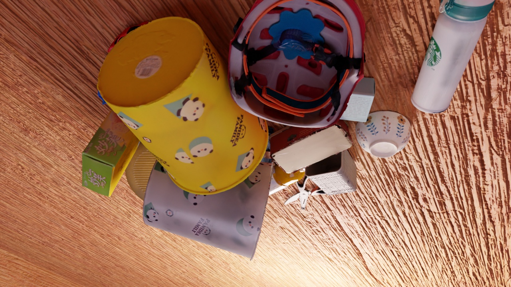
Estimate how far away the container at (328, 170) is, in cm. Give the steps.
Edges: (309, 179), (354, 160)
Actual size: about 11.5 cm
Apparent size = sqrt((354 - 309)^2 + (179 - 160)^2) = 49 px
Focal length: about 370 px
Depth = focal length * actual size / apparent size = 370 * 11.5 / 49 = 86.8 cm
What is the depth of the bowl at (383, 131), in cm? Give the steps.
Edges: (355, 133), (410, 133)
Actual size: about 11.7 cm
Apparent size = 410 - 355 = 55 px
Depth = focal length * actual size / apparent size = 370 * 11.7 / 55 = 78.7 cm
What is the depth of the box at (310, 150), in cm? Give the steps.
Edges: (271, 156), (348, 128)
Actual size: about 17.7 cm
Apparent size = sqrt((348 - 271)^2 + (156 - 128)^2) = 82 px
Depth = focal length * actual size / apparent size = 370 * 17.7 / 82 = 79.9 cm
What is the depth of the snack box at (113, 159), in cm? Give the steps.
Edges: (122, 121), (85, 187)
Actual size: about 17.1 cm
Apparent size = sqrt((122 - 85)^2 + (187 - 121)^2) = 76 px
Depth = focal length * actual size / apparent size = 370 * 17.1 / 76 = 83.3 cm
